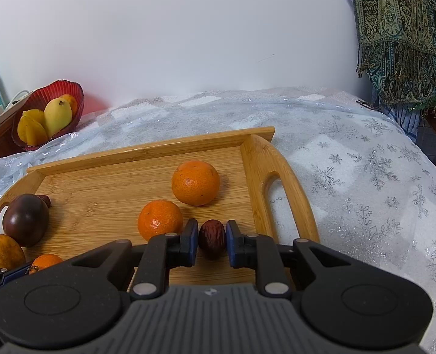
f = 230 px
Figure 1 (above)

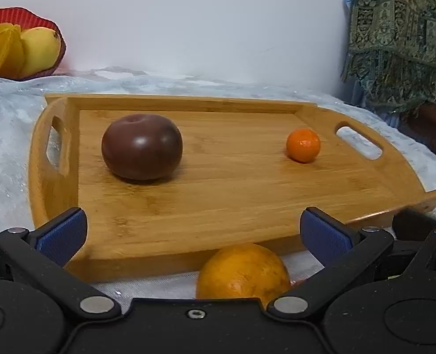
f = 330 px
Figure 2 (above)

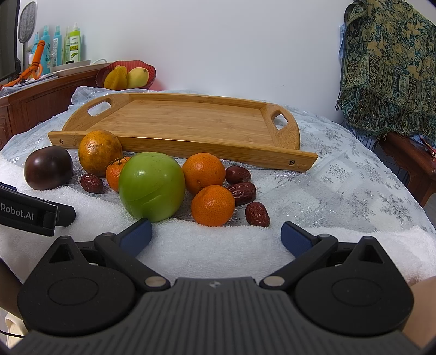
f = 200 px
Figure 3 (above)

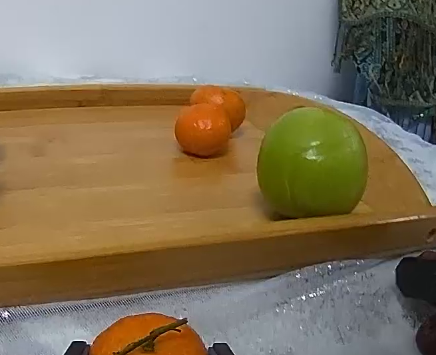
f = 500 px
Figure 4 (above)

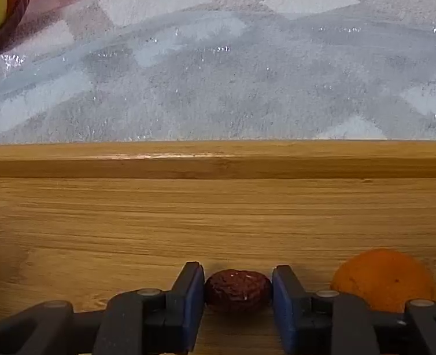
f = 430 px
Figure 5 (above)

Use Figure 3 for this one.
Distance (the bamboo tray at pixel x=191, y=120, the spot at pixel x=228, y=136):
0.08 m
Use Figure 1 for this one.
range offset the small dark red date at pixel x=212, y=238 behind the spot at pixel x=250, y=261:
0.04 m
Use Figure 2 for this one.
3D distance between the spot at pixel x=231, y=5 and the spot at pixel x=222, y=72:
0.17 m
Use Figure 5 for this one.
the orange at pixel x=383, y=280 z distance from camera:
0.14 m
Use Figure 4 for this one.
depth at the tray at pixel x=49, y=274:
0.17 m
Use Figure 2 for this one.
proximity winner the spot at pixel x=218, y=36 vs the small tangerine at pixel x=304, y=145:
the small tangerine at pixel x=304, y=145
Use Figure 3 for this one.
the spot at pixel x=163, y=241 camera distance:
0.14 m
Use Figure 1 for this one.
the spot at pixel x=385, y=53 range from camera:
0.32 m
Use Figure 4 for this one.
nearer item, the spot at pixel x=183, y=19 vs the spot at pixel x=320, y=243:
the spot at pixel x=320, y=243
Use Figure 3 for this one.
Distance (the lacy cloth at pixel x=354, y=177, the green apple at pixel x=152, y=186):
0.27 m
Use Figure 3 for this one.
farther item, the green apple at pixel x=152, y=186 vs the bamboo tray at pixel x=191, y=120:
the bamboo tray
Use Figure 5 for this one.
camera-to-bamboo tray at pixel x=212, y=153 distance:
0.21 m
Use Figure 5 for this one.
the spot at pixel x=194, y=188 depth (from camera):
0.22 m
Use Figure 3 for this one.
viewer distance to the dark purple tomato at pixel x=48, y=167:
0.16 m
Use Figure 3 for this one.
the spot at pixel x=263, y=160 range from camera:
0.23 m
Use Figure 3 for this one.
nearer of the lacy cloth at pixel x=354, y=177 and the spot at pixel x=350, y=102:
the lacy cloth at pixel x=354, y=177
